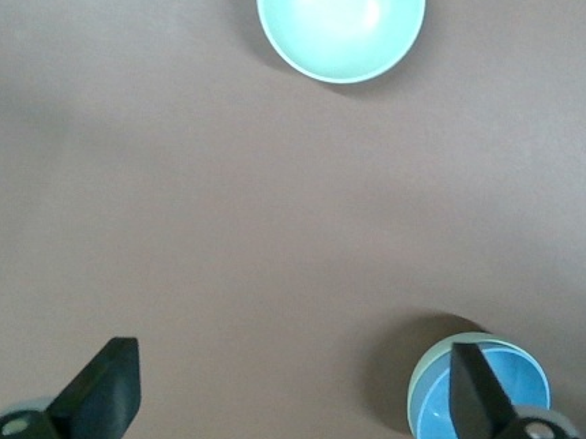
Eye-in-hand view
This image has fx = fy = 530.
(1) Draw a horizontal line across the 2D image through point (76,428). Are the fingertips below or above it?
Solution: The fingertips appear above point (76,428) in the 2D image.
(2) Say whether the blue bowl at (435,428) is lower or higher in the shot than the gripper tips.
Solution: The blue bowl at (435,428) is lower in the shot.
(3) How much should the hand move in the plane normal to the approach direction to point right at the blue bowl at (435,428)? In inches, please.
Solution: In the gripper's frame, pointing the fingers straight at the blue bowl at (435,428) calls for a shift of 4.4 in to the right and 8.5 in down.
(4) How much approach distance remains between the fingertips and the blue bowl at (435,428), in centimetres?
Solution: Still 32.6 cm.
